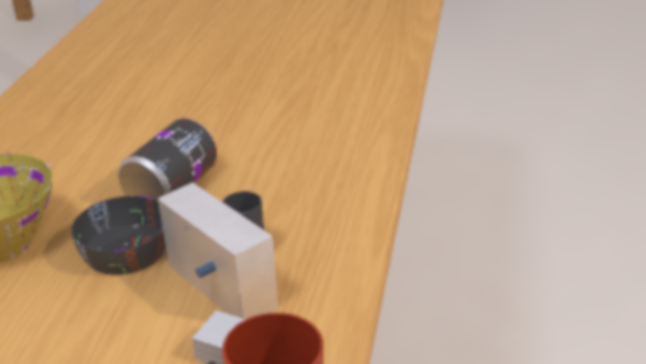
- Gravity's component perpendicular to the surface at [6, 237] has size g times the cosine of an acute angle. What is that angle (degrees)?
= 62
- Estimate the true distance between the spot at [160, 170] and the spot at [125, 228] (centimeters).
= 7.9
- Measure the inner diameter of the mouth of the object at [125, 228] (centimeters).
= 10.5
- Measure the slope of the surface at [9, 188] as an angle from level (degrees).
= 61
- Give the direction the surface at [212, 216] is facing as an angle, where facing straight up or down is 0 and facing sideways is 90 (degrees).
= 0
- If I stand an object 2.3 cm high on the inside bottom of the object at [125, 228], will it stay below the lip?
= yes
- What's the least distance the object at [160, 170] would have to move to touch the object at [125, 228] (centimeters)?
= 1.6
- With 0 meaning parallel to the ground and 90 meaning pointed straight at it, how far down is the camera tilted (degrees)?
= 32
